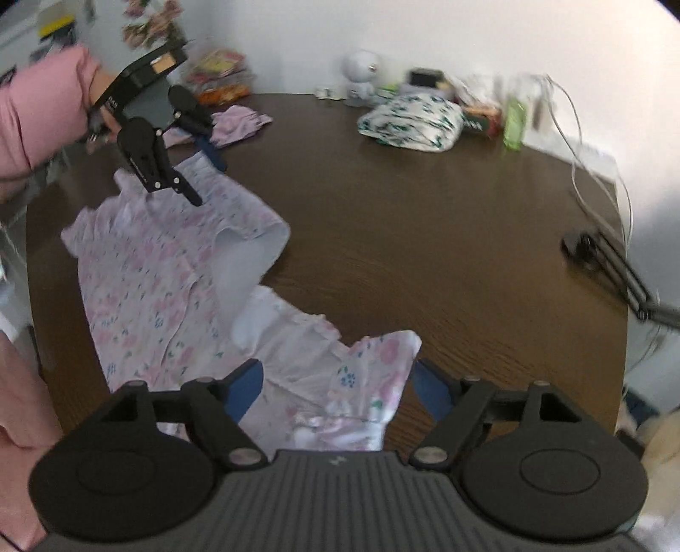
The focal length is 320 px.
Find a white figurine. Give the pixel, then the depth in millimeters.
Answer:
(361, 74), 582 millimeters

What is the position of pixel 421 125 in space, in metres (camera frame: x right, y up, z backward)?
(0.122, 0.247, -0.425)

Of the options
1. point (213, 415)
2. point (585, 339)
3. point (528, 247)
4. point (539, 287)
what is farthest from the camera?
point (528, 247)

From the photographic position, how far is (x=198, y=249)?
12.75 inches

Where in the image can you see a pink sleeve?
[38,114]

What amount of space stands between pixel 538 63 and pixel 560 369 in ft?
1.796

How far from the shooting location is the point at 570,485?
38 mm

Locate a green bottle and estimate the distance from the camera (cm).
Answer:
(514, 121), 42.8 cm

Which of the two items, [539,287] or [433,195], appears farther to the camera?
[433,195]

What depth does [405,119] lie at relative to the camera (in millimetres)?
432

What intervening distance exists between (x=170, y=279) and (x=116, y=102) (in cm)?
22.4

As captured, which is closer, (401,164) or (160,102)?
(160,102)

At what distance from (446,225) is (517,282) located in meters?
0.099

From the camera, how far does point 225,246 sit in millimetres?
318

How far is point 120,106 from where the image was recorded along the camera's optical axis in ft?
0.836

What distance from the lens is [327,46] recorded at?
638 mm

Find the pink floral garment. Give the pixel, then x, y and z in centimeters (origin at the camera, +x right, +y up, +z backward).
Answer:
[144, 271], at (-21.3, 1.8, -29.7)

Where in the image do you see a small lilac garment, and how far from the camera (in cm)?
(236, 123), 55.6 cm

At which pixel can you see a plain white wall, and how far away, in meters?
[467,38], 0.440 meters

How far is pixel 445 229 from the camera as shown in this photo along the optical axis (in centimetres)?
31.5

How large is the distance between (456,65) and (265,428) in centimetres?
68.8

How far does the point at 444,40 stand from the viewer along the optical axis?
47.2 cm

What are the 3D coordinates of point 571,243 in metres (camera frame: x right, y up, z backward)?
(0.254, 0.049, -0.281)
